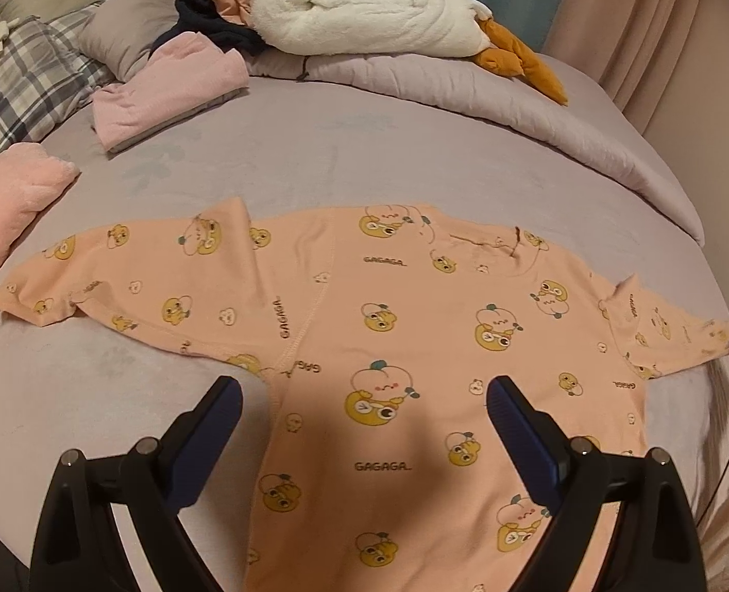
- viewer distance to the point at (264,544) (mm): 132
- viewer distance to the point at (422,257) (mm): 273
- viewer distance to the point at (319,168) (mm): 327
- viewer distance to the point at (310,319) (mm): 223
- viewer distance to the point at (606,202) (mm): 428
